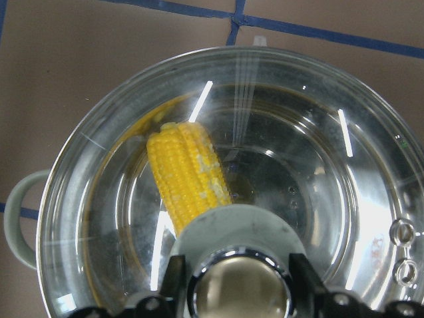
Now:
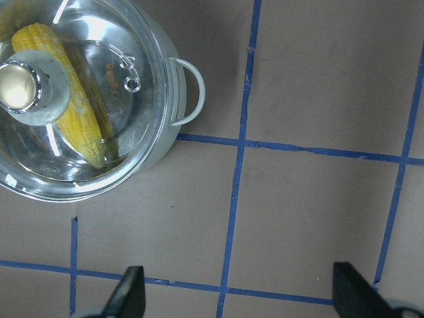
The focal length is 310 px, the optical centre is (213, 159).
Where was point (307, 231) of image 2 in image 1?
out of view
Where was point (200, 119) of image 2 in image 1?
hidden
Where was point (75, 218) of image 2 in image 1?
out of view
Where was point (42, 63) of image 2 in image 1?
[269, 234]
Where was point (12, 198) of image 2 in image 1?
out of view
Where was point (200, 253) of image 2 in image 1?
out of view
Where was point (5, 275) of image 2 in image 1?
out of view
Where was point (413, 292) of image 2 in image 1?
out of view
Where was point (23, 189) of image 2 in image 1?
out of view
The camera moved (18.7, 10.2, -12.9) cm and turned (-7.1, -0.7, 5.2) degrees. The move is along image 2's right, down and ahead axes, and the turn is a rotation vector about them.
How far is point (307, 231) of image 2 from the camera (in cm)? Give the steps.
Same point in image 1: out of view, so can't triangulate
Estimated depth ≈ 47.1 cm
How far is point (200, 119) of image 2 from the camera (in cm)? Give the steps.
Same point in image 1: hidden, so can't triangulate
Estimated depth ≈ 45.0 cm
